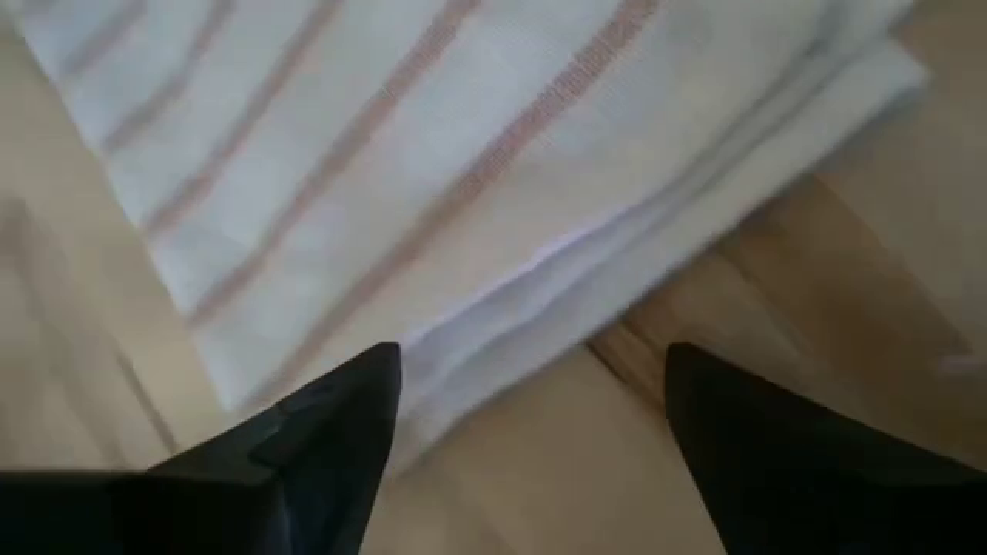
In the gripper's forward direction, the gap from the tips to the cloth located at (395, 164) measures 1.4 inches.
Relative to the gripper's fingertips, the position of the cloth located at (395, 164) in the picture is higher.
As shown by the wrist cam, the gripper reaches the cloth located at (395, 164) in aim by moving up.
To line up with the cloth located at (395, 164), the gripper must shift left.
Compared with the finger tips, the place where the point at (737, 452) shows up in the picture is lower.
